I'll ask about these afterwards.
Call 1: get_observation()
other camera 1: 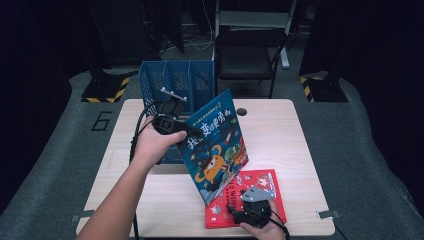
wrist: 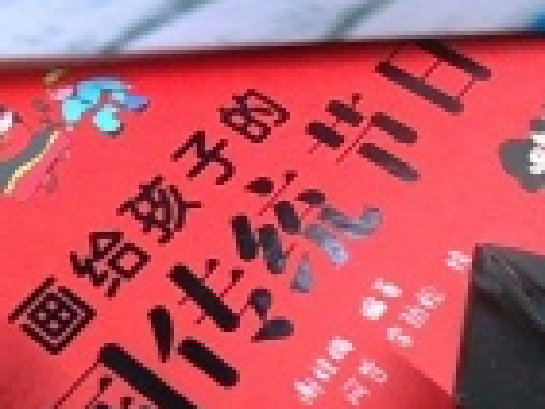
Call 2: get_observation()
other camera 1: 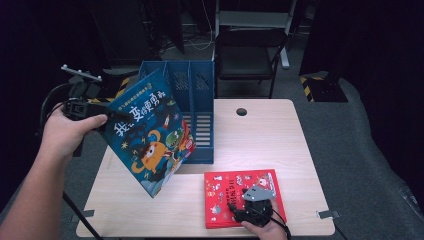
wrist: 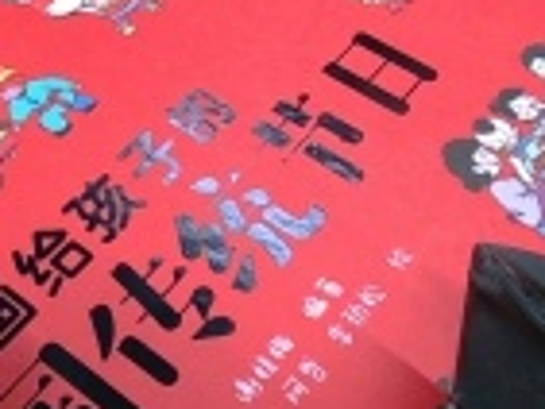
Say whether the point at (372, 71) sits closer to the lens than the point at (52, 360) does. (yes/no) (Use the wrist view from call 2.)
no
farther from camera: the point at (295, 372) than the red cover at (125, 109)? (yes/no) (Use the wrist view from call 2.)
no
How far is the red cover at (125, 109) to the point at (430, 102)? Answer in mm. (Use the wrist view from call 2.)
48
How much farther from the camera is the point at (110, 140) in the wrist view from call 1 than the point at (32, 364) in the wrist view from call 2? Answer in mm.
22
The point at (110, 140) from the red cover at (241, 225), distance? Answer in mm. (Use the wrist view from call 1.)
25
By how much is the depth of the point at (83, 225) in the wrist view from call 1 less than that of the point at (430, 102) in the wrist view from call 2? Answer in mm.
20
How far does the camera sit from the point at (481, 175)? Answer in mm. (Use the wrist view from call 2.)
131
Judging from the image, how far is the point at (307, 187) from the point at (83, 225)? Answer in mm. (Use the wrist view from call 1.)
33
